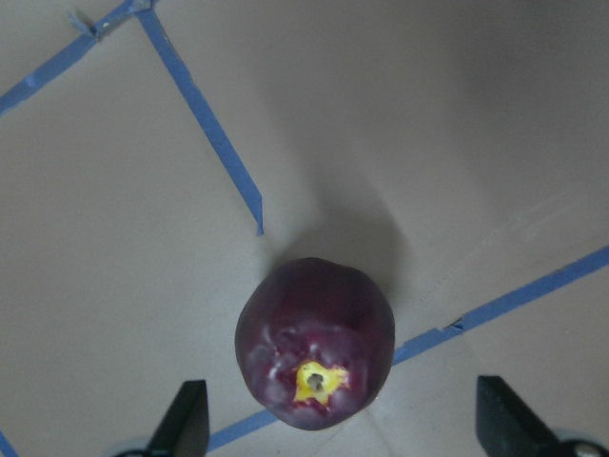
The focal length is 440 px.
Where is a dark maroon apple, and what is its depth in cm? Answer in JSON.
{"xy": [314, 337], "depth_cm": 18.0}
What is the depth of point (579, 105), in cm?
21.8
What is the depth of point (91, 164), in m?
0.253
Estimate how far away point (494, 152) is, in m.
0.227
